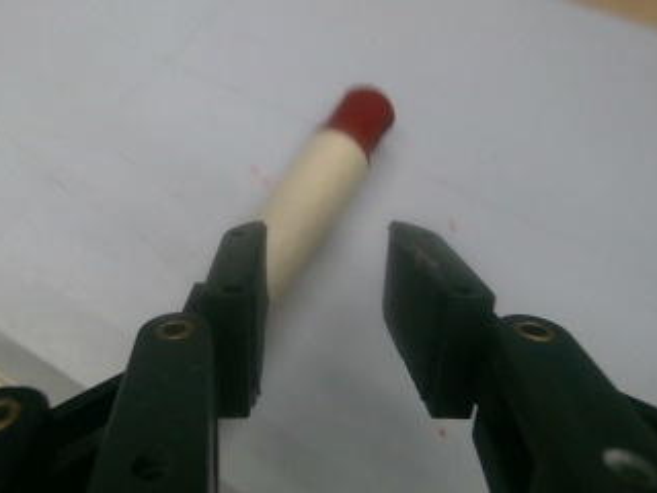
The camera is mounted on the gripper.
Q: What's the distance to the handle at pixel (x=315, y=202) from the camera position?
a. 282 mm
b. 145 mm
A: b. 145 mm
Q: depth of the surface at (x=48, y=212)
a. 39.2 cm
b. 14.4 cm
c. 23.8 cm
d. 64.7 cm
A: b. 14.4 cm
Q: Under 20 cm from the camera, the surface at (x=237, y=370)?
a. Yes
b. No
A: a. Yes
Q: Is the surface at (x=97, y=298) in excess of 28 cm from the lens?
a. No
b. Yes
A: a. No
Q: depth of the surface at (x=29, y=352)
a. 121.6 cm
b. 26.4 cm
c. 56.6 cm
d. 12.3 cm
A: d. 12.3 cm
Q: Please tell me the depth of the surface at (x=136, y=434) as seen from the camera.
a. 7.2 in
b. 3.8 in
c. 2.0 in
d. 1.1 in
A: c. 2.0 in
